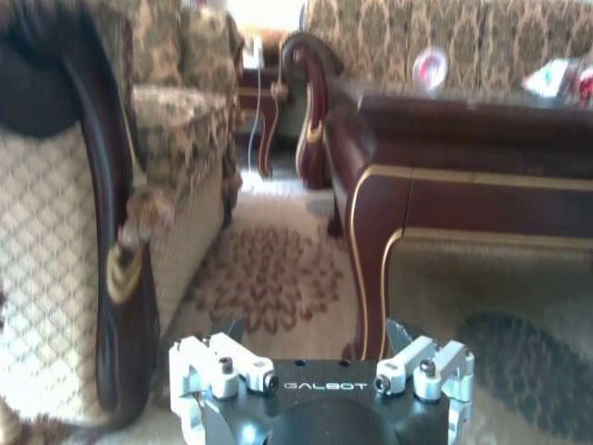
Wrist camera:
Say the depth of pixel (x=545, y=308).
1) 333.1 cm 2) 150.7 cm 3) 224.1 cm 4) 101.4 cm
4)
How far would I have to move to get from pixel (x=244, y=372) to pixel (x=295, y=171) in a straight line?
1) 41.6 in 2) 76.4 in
2)
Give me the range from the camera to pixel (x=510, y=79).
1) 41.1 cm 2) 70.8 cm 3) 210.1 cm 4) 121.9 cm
3)
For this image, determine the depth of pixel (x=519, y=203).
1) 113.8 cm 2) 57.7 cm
2)
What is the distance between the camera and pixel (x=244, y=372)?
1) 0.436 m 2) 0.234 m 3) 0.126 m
3)
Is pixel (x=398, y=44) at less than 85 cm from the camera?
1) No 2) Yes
1)
